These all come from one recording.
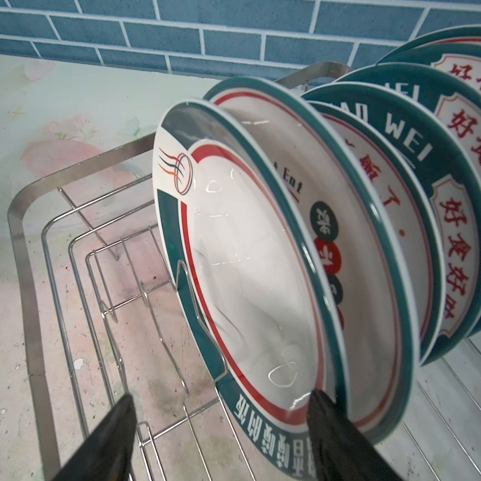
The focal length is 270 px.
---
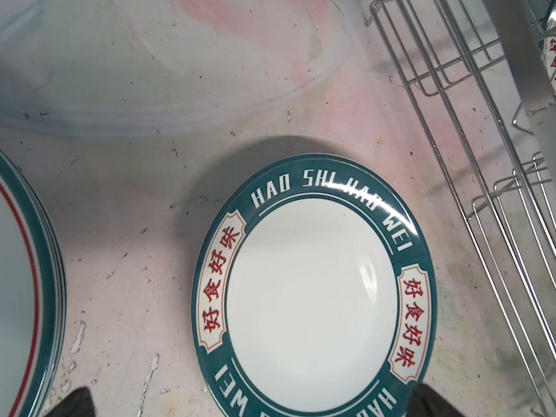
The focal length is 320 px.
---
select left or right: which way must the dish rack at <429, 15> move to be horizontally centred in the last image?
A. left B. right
A. left

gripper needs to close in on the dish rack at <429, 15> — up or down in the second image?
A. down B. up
B. up

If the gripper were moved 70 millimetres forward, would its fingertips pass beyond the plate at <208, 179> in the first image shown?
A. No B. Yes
A. No

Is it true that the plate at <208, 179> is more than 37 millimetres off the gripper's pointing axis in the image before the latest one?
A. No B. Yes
B. Yes

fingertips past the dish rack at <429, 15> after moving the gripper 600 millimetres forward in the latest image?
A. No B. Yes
B. Yes

